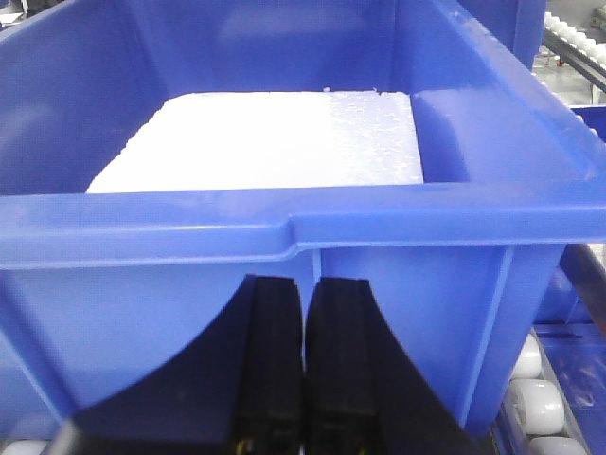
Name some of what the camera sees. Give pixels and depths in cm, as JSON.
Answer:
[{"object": "blue crate", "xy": [283, 227], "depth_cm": 14.1}]

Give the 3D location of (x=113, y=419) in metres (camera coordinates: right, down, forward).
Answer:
(-0.023, 0.028, 0.061)

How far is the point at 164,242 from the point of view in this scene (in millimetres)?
143

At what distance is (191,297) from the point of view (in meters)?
0.189

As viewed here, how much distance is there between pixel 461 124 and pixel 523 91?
7.2 cm

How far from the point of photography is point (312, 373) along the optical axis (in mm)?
82

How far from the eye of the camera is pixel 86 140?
0.420m

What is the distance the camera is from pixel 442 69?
33.5 centimetres

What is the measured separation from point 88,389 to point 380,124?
11.76 inches

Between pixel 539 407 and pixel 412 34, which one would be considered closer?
pixel 539 407

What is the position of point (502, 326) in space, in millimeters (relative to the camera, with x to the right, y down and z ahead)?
(89, 51, 201)

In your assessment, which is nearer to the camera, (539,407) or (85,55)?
(539,407)

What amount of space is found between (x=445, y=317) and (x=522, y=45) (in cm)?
47.8

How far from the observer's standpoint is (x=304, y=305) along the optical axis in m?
0.199

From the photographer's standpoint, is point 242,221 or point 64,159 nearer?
point 242,221

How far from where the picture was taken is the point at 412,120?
413mm

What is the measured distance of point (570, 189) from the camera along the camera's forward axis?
14.8 centimetres

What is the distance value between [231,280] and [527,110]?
141 millimetres
